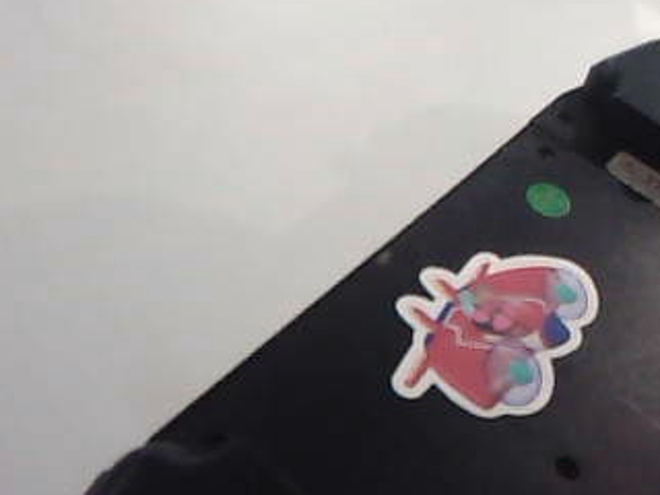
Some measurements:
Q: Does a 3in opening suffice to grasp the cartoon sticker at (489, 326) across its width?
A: Yes
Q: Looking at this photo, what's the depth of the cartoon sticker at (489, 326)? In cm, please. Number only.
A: 18.1
